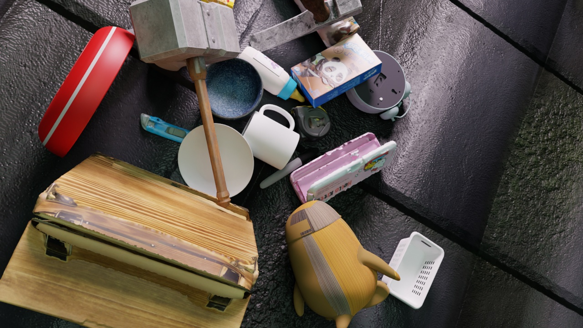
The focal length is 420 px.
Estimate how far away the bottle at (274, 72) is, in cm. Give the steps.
Endpoints: (246, 46), (302, 102)
Real size: about 14.8 cm
Size in pixels = sqrt((302 - 246)^2 + (102 - 46)^2) = 79 px
Depth = focal length * real size / size in pixels = 420 * 14.8 / 79 = 78.7 cm
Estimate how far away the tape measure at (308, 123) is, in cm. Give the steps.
Endpoints: (295, 123), (330, 123)
Real size: about 6.8 cm
Size in pixels = 330 - 295 = 35 px
Depth = focal length * real size / size in pixels = 420 * 6.8 / 35 = 81.6 cm
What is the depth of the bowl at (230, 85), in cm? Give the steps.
Endpoints: (234, 58), (234, 119)
Real size: about 10.9 cm
Size in pixels = 119 - 58 = 61 px
Depth = focal length * real size / size in pixels = 420 * 10.9 / 61 = 75.0 cm
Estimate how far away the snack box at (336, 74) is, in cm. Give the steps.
Endpoints: (300, 89), (372, 50)
Real size: about 15.6 cm
Size in pixels = sqrt((372 - 300)^2 + (89 - 50)^2) = 82 px
Depth = focal length * real size / size in pixels = 420 * 15.6 / 82 = 79.9 cm
